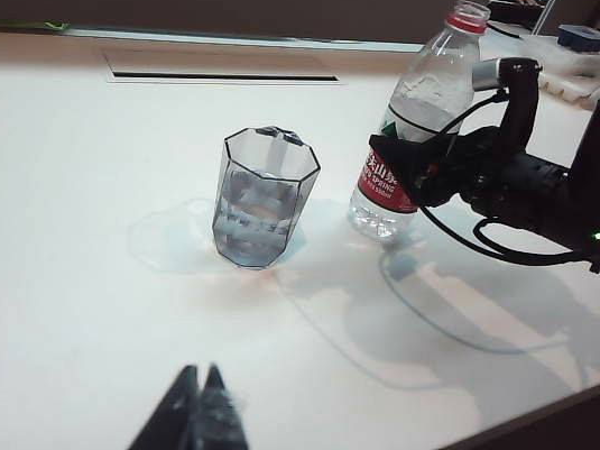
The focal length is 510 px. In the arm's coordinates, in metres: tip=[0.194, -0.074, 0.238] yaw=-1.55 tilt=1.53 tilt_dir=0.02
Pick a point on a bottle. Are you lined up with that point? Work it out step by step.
Bottle: pixel (434, 91)
Going straight down, the gripper lands: below the picture
Error right in the picture ≈ 0.172 m
Error up in the picture ≈ 0.353 m
Picture right, in the arm's axes = (cos(yaw), sin(yaw)) = (cos(-1.55), sin(-1.55)) = (0.021, -1.000)
Picture up, in the arm's axes = (-sin(yaw), cos(yaw)) = (1.000, 0.021)
Move = error right × picture right + error up × picture up = 0.172 × (0.021, -1.000) + 0.353 × (1.000, 0.021) = (0.357, -0.165) m
Target = tip + move = (0.194, -0.074) + (0.357, -0.165) = (0.551, -0.239) m
Distance to move = √(0.357² + (-0.165)²) = 0.393 m
Lined up (within 0.02 m)? 0.393 ≥ 0.02, so no
